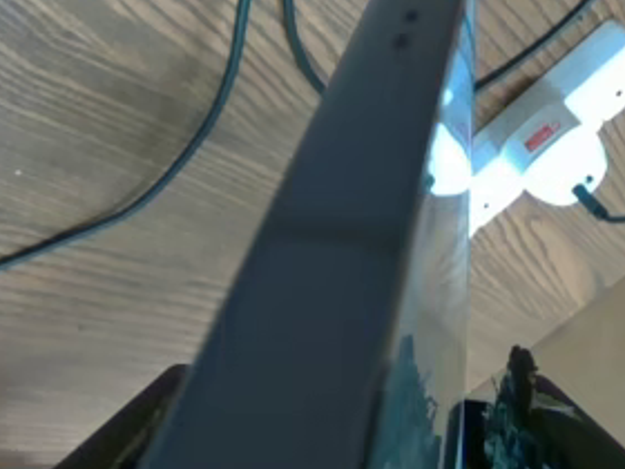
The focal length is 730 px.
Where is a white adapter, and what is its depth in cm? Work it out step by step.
Pixel: (539, 157)
Opposite edges: (520, 94), (597, 184)
Span in the image = √((597 - 520)² + (184 - 94)²) = 118 px
Real span ≈ 7.1 cm
Depth = focal length × real span / span in the image = 730 × 7.1 / 118 = 43.9 cm
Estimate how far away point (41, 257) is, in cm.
35.6
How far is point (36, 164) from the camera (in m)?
0.315
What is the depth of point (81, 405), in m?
0.466
